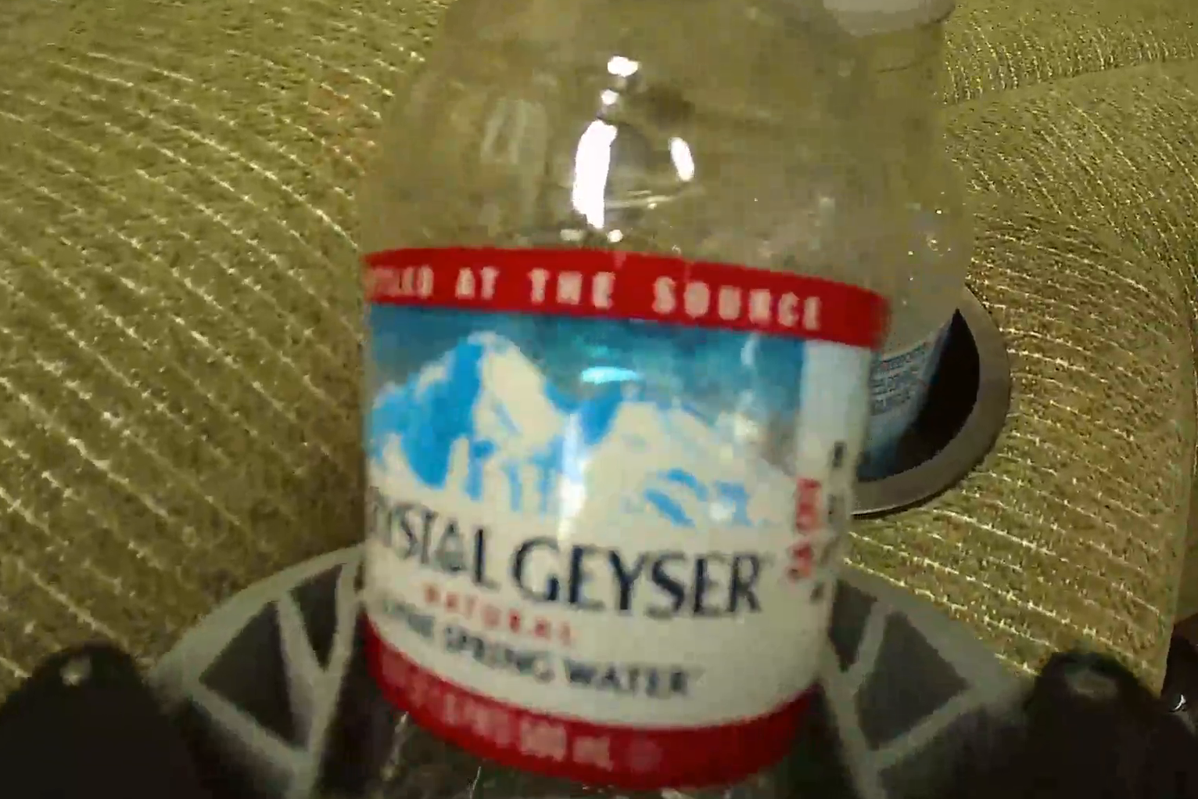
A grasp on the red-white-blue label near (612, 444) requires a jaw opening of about 5 cm.
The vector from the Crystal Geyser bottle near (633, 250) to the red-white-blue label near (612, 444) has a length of 2 cm.
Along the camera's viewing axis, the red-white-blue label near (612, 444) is 7 cm out.
